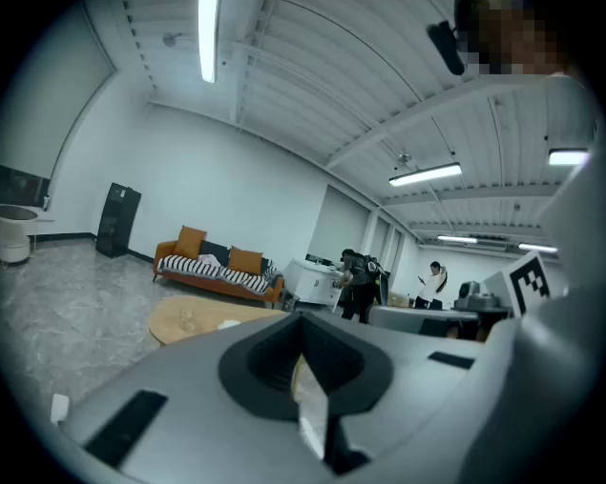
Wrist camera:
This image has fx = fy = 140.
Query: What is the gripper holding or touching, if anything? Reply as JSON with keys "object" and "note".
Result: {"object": null, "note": "can't tell for sure; a pale, pointed sliver shows in the dark opening of the hardware, but it may be part of the device"}
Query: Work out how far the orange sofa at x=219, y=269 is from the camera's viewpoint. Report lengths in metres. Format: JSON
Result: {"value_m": 1.79}
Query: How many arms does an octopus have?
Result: An octopus has eight arms.
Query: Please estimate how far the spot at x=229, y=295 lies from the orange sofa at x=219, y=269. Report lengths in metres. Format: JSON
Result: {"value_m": 0.44}
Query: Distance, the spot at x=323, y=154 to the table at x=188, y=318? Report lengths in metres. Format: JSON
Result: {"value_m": 3.05}
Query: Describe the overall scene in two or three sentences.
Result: A fisheye view of a large indoor room with white walls, a grey marbled floor and a white ribbed ceiling with strip lights. A sofa with cushions stands against the wall behind a wooden-topped table, and people are standing further back on the right. Grey and black gripper hardware fills the foreground.
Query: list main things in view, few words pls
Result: sofa, cushions, wooden-topped table, white cabinet, tall black cabinet, people, strip lights, black-and-white marker
